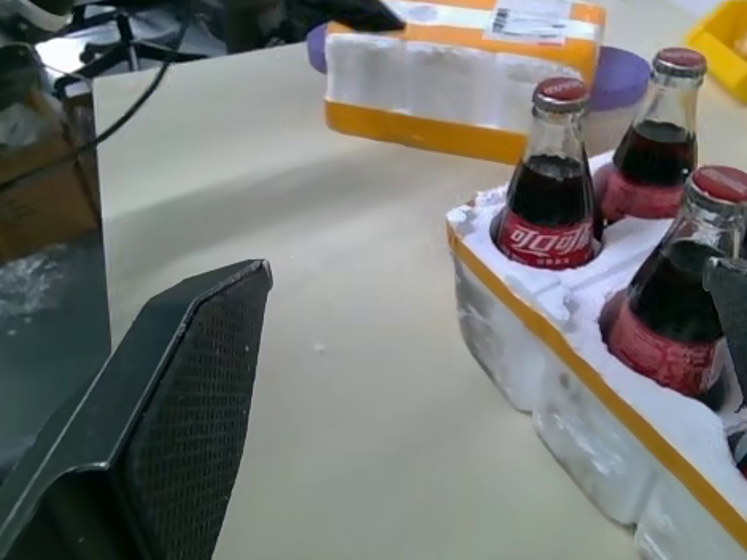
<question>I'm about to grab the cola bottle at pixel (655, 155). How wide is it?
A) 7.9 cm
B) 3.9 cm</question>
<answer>B</answer>
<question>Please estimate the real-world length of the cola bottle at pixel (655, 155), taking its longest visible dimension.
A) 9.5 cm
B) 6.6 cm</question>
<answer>A</answer>
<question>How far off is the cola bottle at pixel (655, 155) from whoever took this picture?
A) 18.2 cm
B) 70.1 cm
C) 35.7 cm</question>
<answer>C</answer>
